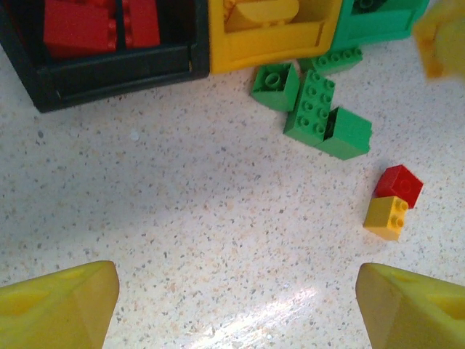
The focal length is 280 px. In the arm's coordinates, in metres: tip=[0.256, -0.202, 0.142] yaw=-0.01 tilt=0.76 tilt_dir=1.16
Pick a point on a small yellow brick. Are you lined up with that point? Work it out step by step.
Small yellow brick: pixel (386, 217)
Going straight down, the gripper lands at: (176, 254)
Error right in the image ≈ 0.182 m
Error up in the image ≈ 0.032 m
Image right, in the arm's axes = (cos(yaw), sin(yaw)) = (cos(-0.01), sin(-0.01)) = (1.000, -0.010)
Image up, in the arm's axes = (-sin(yaw), cos(yaw)) = (0.010, 1.000)
Move = error right × image right + error up × image up = 0.182 × (1.000, -0.010) + 0.032 × (0.010, 1.000) = (0.182, 0.030) m
Target = tip + move = (0.256, -0.202) + (0.182, 0.030) = (0.438, -0.172) m
Length of the move = √(0.182² + 0.030²) = 0.184 m
Lined up (within 0.02 m)? 0.184 ≥ 0.02, so no
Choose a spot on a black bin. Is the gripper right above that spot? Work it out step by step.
Black bin: pixel (116, 80)
Going straight down, the gripper lands at: (176, 254)
Error right in the image ≈ -0.052 m
Error up in the image ≈ 0.115 m
Image right, in the arm's axes = (cos(yaw), sin(yaw)) = (cos(-0.01), sin(-0.01)) = (1.000, -0.010)
Image up, in the arm's axes = (-sin(yaw), cos(yaw)) = (0.010, 1.000)
Move = error right × image right + error up × image up = -0.052 × (1.000, -0.010) + 0.115 × (0.010, 1.000) = (-0.051, 0.116) m
Target = tip + move = (0.256, -0.202) + (-0.051, 0.116) = (0.205, -0.086) m
Length of the move = √((-0.051)² + 0.116²) = 0.127 m
Lined up (within 0.02 m)? 0.127 ≥ 0.02, so no
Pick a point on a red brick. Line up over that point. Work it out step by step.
Red brick: pixel (400, 185)
Going straight down, the gripper lands at: (176, 254)
Error right in the image ≈ 0.205 m
Error up in the image ≈ 0.063 m
Image right, in the arm's axes = (cos(yaw), sin(yaw)) = (cos(-0.01), sin(-0.01)) = (1.000, -0.010)
Image up, in the arm's axes = (-sin(yaw), cos(yaw)) = (0.010, 1.000)
Move = error right × image right + error up × image up = 0.205 × (1.000, -0.010) + 0.063 × (0.010, 1.000) = (0.206, 0.061) m
Target = tip + move = (0.256, -0.202) + (0.206, 0.061) = (0.462, -0.141) m
Length of the move = √(0.206² + 0.061²) = 0.215 m
Lined up already (within 0.02 m)? 0.215 ≥ 0.02, so no
